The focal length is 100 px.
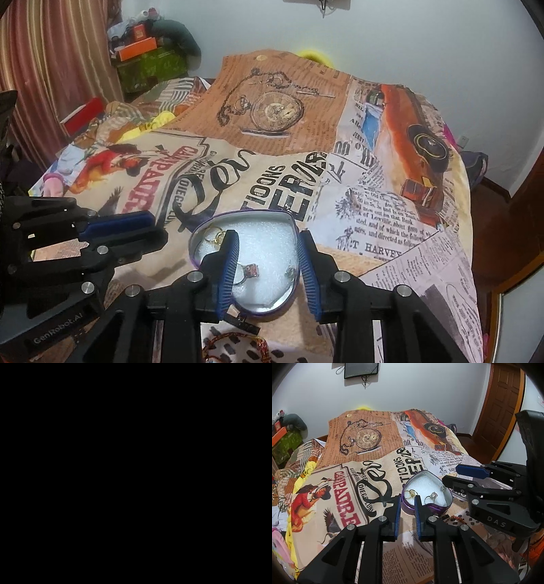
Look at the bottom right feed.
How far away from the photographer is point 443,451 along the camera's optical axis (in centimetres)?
37.4

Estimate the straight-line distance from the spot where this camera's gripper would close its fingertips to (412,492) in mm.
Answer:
69

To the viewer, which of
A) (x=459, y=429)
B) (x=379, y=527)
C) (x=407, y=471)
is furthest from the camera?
(x=459, y=429)

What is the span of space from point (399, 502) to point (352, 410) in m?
0.717

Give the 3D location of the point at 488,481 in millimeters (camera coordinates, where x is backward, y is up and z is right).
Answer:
(-262, -28, 259)

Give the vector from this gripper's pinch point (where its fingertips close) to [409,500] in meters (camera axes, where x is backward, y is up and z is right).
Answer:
(-0.052, -0.015, 0.002)

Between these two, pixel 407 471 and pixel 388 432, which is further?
pixel 388 432

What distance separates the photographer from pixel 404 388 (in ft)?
3.315

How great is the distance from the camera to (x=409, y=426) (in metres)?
0.591

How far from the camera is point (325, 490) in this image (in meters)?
0.193

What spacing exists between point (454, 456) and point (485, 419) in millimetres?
1914

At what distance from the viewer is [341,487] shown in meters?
0.210

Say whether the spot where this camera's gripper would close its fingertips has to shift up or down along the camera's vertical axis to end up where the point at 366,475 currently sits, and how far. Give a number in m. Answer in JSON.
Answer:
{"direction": "up", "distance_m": 0.027}

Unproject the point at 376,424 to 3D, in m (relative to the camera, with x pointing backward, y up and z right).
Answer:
(-0.508, 0.262, -0.172)

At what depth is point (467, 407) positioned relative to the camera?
4.592 feet

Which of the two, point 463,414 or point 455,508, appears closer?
point 455,508

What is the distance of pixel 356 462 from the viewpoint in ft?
1.232

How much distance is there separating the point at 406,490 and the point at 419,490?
28 mm

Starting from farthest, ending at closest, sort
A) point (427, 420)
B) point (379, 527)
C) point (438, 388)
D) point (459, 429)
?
point (459, 429) → point (438, 388) → point (427, 420) → point (379, 527)

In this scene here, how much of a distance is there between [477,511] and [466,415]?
2.124m

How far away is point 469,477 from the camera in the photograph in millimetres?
278

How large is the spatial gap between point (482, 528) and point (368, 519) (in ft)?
0.809

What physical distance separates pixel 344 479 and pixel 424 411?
0.742m

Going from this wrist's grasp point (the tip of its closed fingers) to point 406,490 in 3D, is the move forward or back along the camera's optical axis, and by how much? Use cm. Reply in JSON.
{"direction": "forward", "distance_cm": 6.7}

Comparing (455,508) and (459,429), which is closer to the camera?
(455,508)

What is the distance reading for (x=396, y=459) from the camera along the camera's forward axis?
304mm

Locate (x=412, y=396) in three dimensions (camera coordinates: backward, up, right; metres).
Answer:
(-1.126, 1.019, 0.051)
